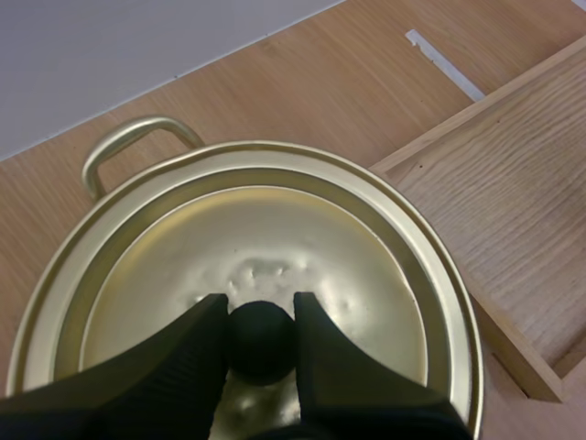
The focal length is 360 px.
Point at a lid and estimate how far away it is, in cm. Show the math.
Position in the image: (259, 219)
Edge pixels: (52, 259), (467, 297)
Span in the image = √((467 - 52)² + (297 - 259)²) = 417 px
Physical span ≈ 16.5 cm
Distance = focal length · physical span / span in the image = 360 · 16.5 / 417 = 14.2 cm
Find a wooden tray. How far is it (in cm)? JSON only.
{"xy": [495, 178], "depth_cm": 24.4}
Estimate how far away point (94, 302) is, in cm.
13.8
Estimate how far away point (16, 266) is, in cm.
21.1
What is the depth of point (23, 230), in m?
0.220
